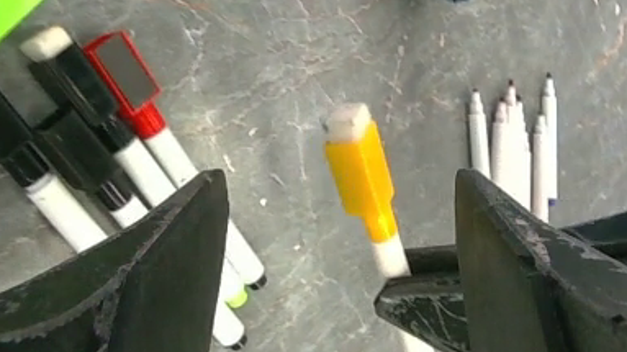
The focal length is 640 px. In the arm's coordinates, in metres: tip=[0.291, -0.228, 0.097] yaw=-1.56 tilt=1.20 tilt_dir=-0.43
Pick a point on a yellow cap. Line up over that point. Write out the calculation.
Yellow cap: pixel (356, 154)
Where the gripper would land: (145, 184)
Gap right in the picture ≈ 0.014 m
Gap up in the picture ≈ 0.007 m
Picture right, in the arm's axes = (cos(yaw), sin(yaw)) = (cos(-1.56), sin(-1.56)) = (0.011, -1.000)
Picture up, in the arm's axes = (-sin(yaw), cos(yaw)) = (1.000, 0.011)
Move = gap right × picture right + gap up × picture up = 0.014 × (0.011, -1.000) + 0.007 × (1.000, 0.011) = (0.007, -0.014) m
Target = tip + move = (0.291, -0.228) + (0.007, -0.014) = (0.298, -0.242) m
Distance to move = √(0.007² + (-0.014)²) = 0.016 m
Lined up before moving (within 0.02 m)? 0.016 < 0.02, so yes
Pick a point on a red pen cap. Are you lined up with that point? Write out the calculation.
Red pen cap: pixel (115, 56)
Where the gripper would land: (145, 184)
Gap right in the picture ≈ -0.020 m
Gap up in the picture ≈ 0.037 m
Picture right, in the arm's axes = (cos(yaw), sin(yaw)) = (cos(-1.56), sin(-1.56)) = (0.011, -1.000)
Picture up, in the arm's axes = (-sin(yaw), cos(yaw)) = (1.000, 0.011)
Move = gap right × picture right + gap up × picture up = -0.020 × (0.011, -1.000) + 0.037 × (1.000, 0.011) = (0.037, 0.020) m
Target = tip + move = (0.291, -0.228) + (0.037, 0.020) = (0.328, -0.208) m
Distance to move = √(0.037² + 0.020²) = 0.042 m
Lined up (within 0.02 m)? 0.042 ≥ 0.02, so no
